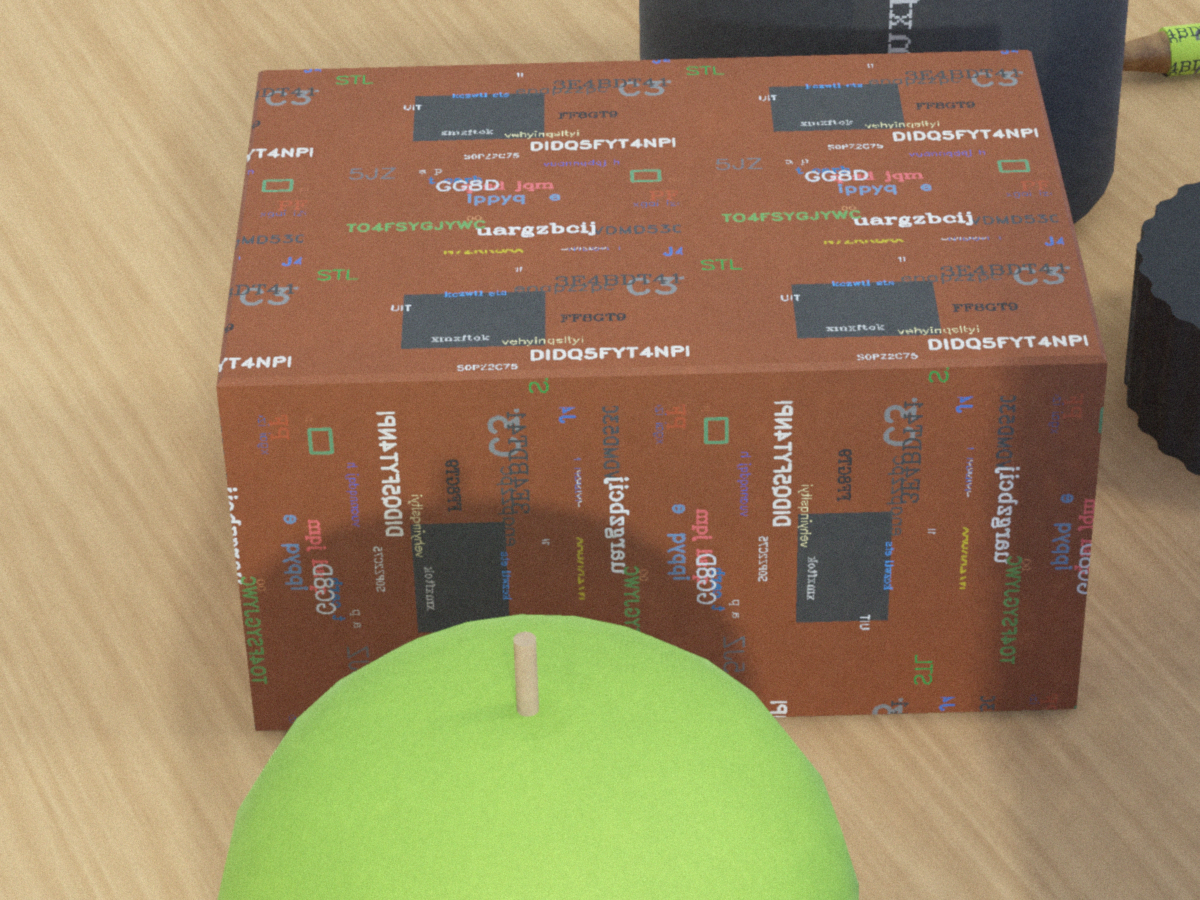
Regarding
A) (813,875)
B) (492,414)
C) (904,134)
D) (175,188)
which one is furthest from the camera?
(175,188)

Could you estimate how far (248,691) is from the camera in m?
0.47

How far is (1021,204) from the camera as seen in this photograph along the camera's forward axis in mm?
454

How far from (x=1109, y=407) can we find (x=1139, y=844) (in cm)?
10.1

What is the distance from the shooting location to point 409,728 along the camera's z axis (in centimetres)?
36.0

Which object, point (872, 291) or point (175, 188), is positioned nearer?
point (872, 291)

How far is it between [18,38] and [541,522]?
0.23 meters

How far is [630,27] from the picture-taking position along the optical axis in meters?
0.62

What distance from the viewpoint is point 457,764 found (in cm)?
35.4

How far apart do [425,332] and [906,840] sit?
0.10 meters

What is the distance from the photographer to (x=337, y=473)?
433mm

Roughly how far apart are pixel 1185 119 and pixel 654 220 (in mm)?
172

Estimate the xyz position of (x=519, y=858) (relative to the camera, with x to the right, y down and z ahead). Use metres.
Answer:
(-0.009, 0.044, 0.346)

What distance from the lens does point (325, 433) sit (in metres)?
0.43

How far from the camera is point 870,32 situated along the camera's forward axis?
1.685 ft

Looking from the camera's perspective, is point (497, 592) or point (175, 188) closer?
point (497, 592)

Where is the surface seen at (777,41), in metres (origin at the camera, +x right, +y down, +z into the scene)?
(0.029, -0.066, 0.520)

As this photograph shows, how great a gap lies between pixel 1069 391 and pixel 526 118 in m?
0.10

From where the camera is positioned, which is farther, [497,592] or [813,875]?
[497,592]

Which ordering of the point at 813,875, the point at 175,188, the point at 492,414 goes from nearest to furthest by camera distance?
the point at 813,875 < the point at 492,414 < the point at 175,188

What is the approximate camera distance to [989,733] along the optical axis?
1.504 feet

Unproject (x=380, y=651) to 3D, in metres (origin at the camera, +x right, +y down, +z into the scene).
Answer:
(-0.031, 0.028, 0.452)
